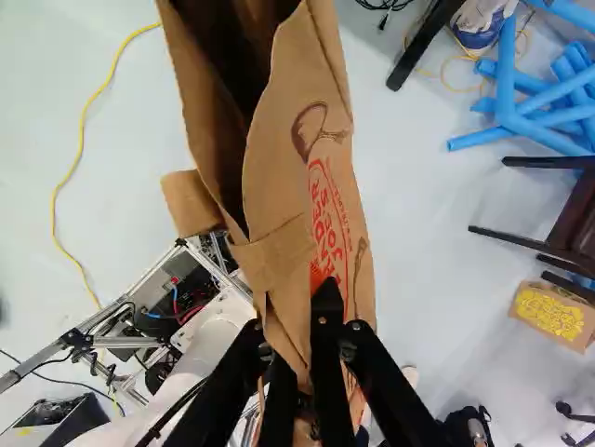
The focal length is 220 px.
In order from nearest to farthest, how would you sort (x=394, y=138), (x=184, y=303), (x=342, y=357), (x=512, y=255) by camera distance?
(x=342, y=357), (x=184, y=303), (x=394, y=138), (x=512, y=255)

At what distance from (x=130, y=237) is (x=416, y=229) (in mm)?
1481

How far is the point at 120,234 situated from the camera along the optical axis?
1141mm

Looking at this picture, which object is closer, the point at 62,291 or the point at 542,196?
the point at 542,196

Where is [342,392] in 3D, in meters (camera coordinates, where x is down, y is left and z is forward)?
(0.066, -0.015, 0.092)

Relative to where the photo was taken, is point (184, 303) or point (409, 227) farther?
point (409, 227)

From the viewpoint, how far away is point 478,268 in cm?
117.8

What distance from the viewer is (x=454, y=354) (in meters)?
1.314

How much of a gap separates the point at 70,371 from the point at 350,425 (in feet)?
6.767

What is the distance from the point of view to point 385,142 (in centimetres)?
103.9

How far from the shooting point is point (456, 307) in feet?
4.059

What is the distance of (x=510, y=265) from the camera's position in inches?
46.15

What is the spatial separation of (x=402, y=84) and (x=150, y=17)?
1.134 m

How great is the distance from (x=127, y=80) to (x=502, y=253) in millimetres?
2013

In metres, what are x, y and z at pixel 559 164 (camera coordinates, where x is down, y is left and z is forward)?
(-0.261, -0.972, 0.822)

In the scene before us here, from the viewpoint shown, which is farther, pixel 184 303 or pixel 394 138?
pixel 394 138

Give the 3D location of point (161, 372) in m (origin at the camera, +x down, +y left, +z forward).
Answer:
(0.438, 0.453, 0.685)

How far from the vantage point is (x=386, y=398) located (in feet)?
0.297

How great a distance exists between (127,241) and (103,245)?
13.6 cm

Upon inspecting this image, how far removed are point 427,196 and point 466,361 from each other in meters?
1.055

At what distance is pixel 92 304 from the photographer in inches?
48.41

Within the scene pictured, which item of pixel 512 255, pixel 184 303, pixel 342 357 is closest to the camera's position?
pixel 342 357

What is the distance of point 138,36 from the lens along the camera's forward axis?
93.6 centimetres
